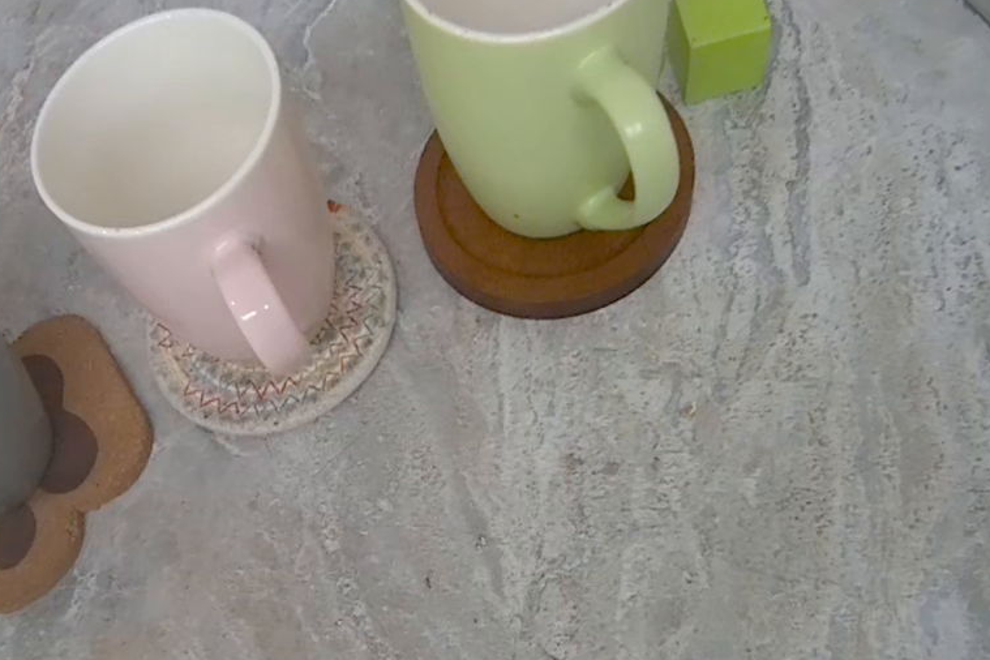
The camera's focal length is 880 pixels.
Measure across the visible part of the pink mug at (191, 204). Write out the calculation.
Real span ≈ 7.1 cm
Opposite edges: (83, 243), (309, 162)
Span in the image = √((309 - 83)² + (243 - 162)²) = 240 px
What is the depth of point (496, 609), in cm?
29.9
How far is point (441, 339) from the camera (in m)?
0.344
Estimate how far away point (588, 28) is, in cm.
24.2
